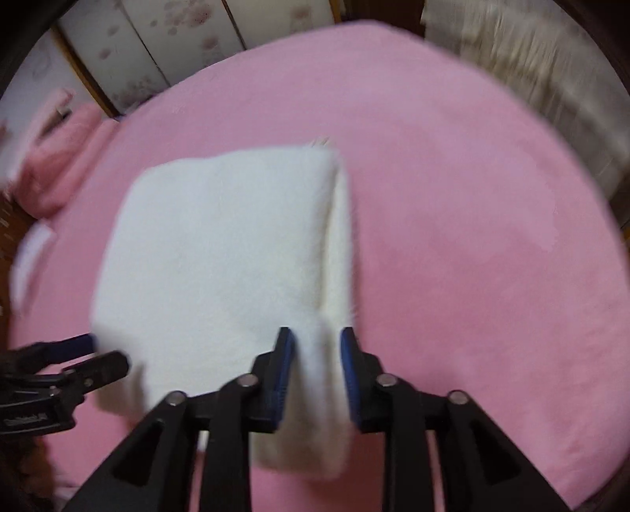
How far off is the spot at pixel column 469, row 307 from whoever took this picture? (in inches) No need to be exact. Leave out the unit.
8
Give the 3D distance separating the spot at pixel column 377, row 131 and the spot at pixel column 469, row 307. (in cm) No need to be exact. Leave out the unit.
29
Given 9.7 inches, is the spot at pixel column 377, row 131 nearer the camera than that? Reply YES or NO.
NO
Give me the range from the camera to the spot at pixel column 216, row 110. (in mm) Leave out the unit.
496
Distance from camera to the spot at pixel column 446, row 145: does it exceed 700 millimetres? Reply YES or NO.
NO
